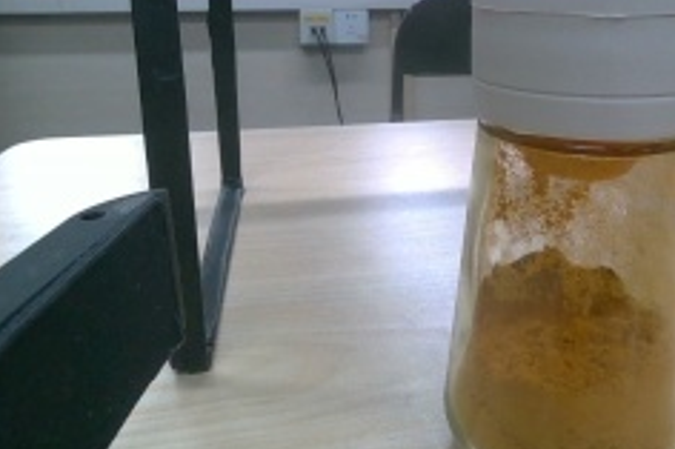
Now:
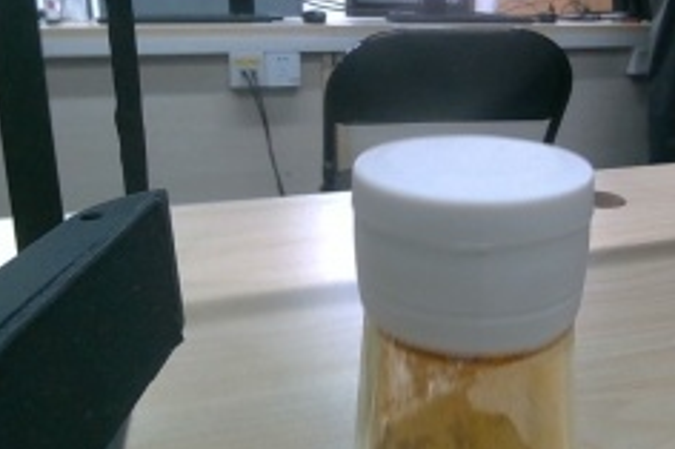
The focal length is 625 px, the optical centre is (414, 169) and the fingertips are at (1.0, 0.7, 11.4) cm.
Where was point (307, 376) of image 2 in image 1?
[391, 263]
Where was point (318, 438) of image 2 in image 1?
[404, 311]
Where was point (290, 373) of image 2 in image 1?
[374, 260]
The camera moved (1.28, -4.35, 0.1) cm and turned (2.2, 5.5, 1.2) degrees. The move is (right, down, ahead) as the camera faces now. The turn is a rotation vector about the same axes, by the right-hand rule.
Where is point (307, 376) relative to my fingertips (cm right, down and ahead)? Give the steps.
Same point in image 1: (391, 263)
Lens distortion: small
Without the rotation = (391, 263) rotated by (-2.2, -5.5, -1.2) degrees = (332, 290)
Shift in y = 290 - 376 = -86 px
Pixels from centre = 290 - 169 = 121 px
Depth = (focal length · move down - pixels from centre · move ahead) / shift = (625 · (-4.35) - 121 · 0.1) / (-86) = (-2718.75 - 12.1) / (-86) = -2730.85 / (-86) = 31.8 cm
Right of the camera = (x - centre x) · depth / focal length = (307 - 414) · 31.8 / 625 = -5.4 cm
Down from the camera = (y - centre y) · depth / focal length = (376 - 169) · 31.8 / 625 = 10.5 cm
Offset = (right, down, depth) - fingertips = (-5.4, 10.5, 31.8) - (1.0, 0.7, 11.4) = (-6.4, 9.8, 20.4) cm
Would the fingertips close on that exact spot? no
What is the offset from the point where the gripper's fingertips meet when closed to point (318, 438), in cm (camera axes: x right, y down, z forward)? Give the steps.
Same point in image 1: (404, 311)
Lens distortion: small
Without the rotation = (404, 311) rotated by (-2.2, -5.5, -1.2) degrees = (347, 338)
Shift in y = 338 - 438 = -100 px
Pixels from centre = 338 - 169 = 169 px
Depth = (focal length · move down - pixels from centre · move ahead) / shift = (625 · (-4.35) - 169 · 0.1) / (-100) = (-2718.75 - 16.9) / (-100) = -2735.65 / (-100) = 27.4 cm
Right of the camera = (x - centre x) · depth / focal length = (318 - 414) · 27.4 / 625 = -4.2 cm
Down from the camera = (y - centre y) · depth / focal length = (438 - 169) · 27.4 / 625 = 11.8 cm
Offset = (right, down, depth) - fingertips = (-4.2, 11.8, 27.4) - (1.0, 0.7, 11.4) = (-5.2, 11.1, 16.0) cm
Would the fingertips close on that exact spot? no
